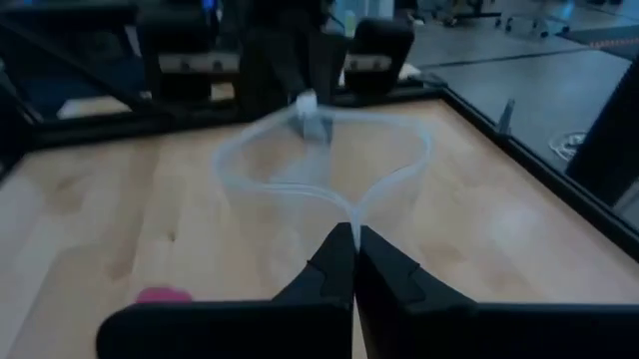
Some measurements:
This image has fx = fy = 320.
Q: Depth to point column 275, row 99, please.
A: Close to 221 millimeters.
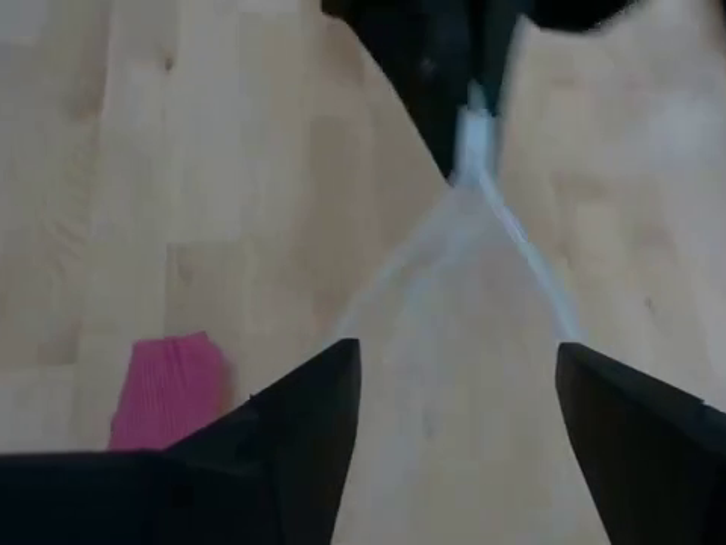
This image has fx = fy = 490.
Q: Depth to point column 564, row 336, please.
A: Close to 307 millimeters.
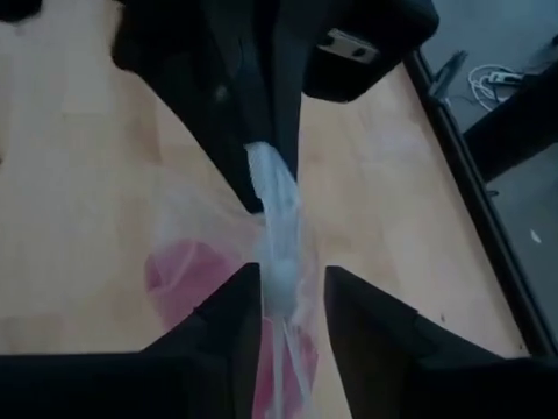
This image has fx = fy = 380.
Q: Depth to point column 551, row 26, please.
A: Close to 2648 millimeters.
